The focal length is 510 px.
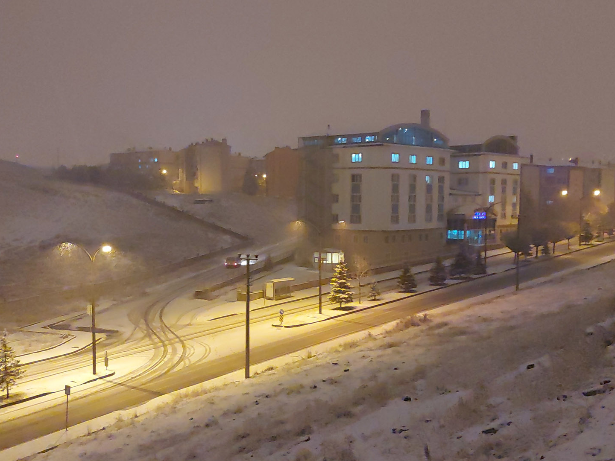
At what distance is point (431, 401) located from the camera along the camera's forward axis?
13.4 meters

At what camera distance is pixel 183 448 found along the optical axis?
526 inches

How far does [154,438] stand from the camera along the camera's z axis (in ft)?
48.5

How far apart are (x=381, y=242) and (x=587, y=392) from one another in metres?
49.3

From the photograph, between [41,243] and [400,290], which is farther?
[41,243]

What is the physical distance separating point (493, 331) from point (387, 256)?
35.3 metres

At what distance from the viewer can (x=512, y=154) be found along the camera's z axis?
77.9 metres

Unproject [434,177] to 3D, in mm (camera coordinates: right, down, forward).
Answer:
(16401, -6789, 65310)

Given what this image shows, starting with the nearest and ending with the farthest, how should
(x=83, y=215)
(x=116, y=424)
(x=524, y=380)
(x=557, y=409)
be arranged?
1. (x=557, y=409)
2. (x=524, y=380)
3. (x=116, y=424)
4. (x=83, y=215)

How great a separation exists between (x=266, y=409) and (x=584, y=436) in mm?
10166

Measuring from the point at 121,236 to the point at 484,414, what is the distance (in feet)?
192

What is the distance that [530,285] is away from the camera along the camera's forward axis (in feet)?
144

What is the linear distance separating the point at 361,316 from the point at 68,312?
23.6m

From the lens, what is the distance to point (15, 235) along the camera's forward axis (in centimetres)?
5906

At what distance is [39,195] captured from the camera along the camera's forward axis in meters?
76.7

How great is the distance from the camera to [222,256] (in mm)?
62669

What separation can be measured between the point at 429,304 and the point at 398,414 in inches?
1112

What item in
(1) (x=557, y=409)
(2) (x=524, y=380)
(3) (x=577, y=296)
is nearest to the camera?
(1) (x=557, y=409)

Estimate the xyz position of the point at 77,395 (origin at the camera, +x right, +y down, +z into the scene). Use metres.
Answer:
(-10.11, 7.27, 22.12)

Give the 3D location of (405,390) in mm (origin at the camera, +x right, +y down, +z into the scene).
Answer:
(2890, 4751, 15025)

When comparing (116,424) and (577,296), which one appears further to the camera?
(577,296)

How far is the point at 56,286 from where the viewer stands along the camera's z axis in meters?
46.9

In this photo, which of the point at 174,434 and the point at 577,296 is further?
the point at 577,296
